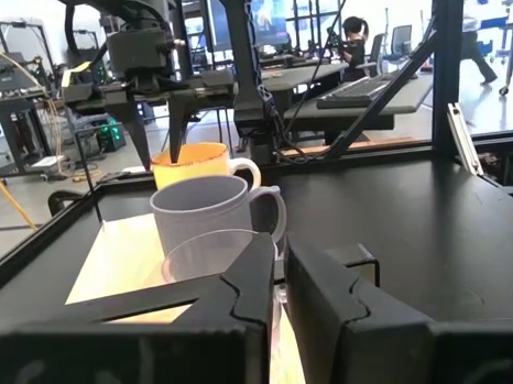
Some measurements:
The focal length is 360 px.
> tcp to the handle at pixel (271, 190) along the approach axis, how far
(in mm) Roughly is fine. Format: JSON
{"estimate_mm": 207}
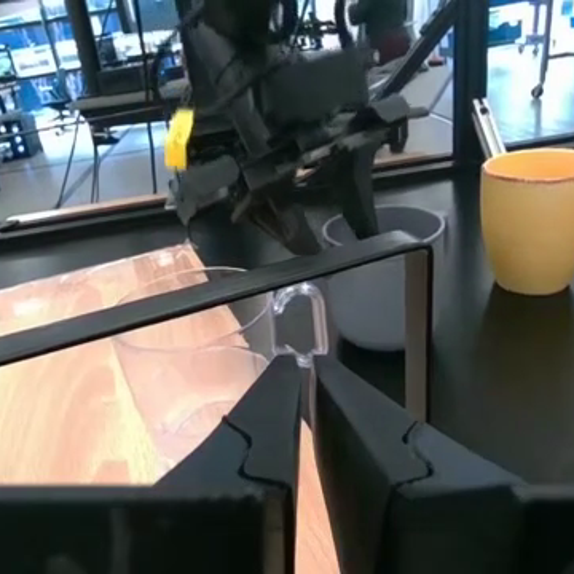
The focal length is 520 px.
> tcp to the orange mug along the approach axis, how far
(in mm) Roughly is fine. Format: JSON
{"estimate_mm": 282}
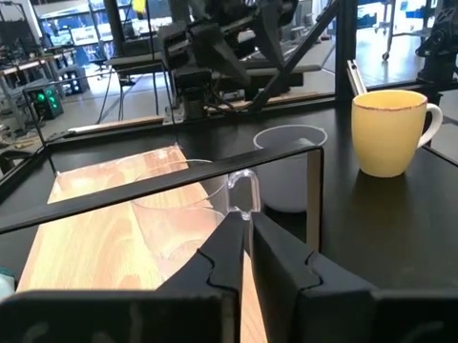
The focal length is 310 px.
> tcp to the handle at pixel (426, 137) along the approach axis, how far
(in mm) Roughly is fine. Format: JSON
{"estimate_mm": 328}
